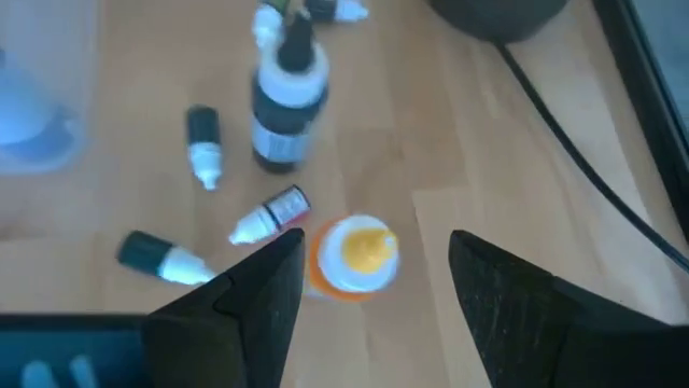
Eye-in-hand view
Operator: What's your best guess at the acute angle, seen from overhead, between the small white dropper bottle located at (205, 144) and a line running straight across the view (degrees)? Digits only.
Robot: 84
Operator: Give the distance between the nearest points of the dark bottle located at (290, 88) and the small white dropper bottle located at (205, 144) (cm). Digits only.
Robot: 1.9
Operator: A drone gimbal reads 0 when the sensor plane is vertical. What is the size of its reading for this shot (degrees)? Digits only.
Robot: 68
